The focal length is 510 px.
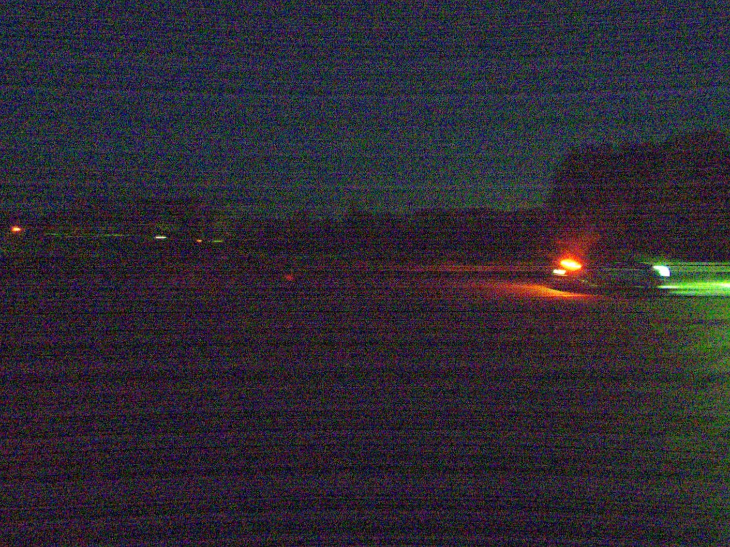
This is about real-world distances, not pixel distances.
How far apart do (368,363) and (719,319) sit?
11598mm

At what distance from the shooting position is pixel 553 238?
75.8 metres

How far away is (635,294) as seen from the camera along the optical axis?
737 inches

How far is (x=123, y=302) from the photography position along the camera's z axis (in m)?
15.4

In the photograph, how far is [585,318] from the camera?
13.6 meters

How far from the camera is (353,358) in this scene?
787 cm

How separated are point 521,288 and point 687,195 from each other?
42246 mm

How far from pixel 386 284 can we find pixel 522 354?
49.8 feet

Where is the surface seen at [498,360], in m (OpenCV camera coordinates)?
(1.94, 1.22, 7.29)

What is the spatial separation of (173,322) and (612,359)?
31.7 feet

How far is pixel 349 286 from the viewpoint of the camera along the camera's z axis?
22.1 m

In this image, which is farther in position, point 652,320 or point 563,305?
point 563,305

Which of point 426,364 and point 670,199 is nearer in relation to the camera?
point 426,364

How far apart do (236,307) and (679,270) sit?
24866 mm

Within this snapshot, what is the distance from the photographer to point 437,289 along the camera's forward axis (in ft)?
68.2

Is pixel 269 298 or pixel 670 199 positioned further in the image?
pixel 670 199

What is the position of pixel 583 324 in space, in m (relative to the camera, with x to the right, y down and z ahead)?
(5.19, 1.17, 11.83)

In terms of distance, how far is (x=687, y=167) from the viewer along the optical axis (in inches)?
1889

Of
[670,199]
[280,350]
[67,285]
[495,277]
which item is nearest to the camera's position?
[280,350]

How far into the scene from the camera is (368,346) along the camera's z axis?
8.86 meters

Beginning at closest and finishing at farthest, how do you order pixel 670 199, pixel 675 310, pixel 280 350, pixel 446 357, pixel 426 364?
pixel 426 364
pixel 446 357
pixel 280 350
pixel 675 310
pixel 670 199

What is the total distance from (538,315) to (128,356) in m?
10.4

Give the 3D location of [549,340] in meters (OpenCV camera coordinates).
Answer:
(3.54, 1.23, 9.59)
